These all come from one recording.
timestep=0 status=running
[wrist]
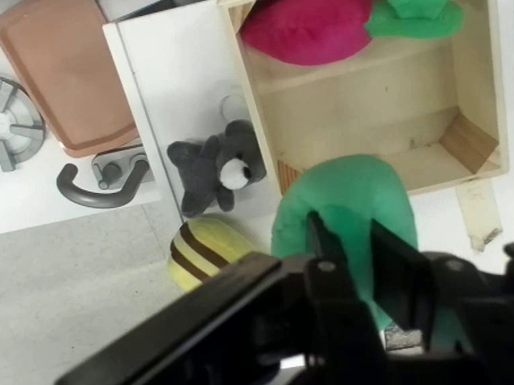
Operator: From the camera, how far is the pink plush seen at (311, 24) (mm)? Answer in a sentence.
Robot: That's 259 millimetres.
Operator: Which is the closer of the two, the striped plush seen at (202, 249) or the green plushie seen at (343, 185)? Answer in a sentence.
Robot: I'd say the green plushie.
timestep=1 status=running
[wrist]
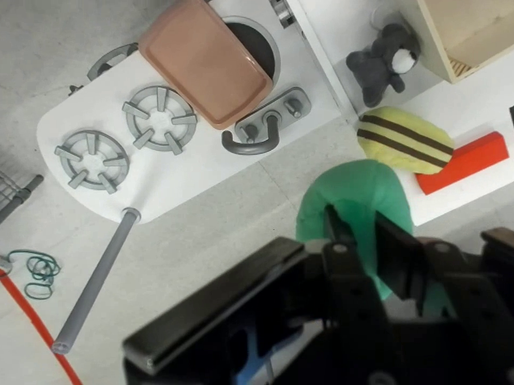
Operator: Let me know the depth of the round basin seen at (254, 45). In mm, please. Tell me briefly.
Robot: About 718 millimetres from the camera.
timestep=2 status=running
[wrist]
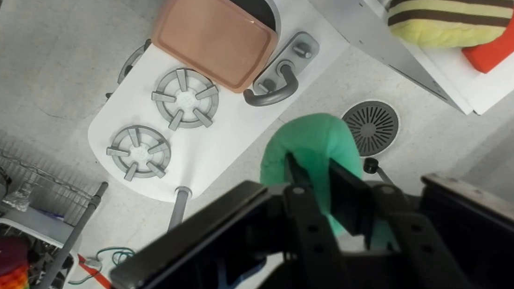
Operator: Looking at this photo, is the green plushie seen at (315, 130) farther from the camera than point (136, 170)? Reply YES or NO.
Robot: NO
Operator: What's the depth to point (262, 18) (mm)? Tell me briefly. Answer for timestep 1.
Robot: Approximately 695 millimetres.
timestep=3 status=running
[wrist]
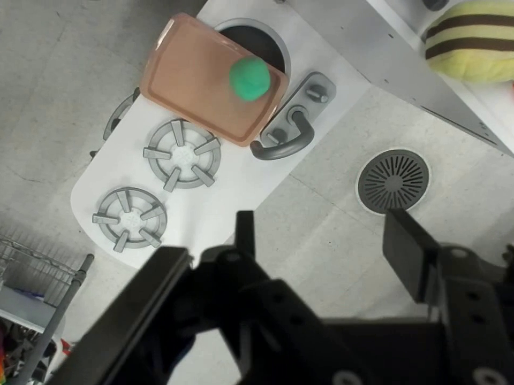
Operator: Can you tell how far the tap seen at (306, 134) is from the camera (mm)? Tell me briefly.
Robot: Approximately 572 millimetres.
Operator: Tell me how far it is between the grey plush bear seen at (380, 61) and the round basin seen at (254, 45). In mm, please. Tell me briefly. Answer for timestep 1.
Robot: ~431 millimetres
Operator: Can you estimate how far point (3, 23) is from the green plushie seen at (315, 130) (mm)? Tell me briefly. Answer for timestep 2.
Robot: Roughly 1314 millimetres in a straight line.
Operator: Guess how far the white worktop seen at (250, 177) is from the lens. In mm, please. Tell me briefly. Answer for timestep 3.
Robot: 756 millimetres from the camera.
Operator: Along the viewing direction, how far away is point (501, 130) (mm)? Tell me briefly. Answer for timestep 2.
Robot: About 1267 millimetres from the camera.
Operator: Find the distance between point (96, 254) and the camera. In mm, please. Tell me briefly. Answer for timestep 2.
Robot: Around 1567 millimetres.
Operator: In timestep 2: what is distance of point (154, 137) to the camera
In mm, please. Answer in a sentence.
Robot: It's about 775 millimetres away.
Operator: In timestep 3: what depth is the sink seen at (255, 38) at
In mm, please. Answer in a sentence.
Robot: It's about 649 millimetres away.
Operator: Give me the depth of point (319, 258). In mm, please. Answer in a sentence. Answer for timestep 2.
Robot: I'd say 85 millimetres.
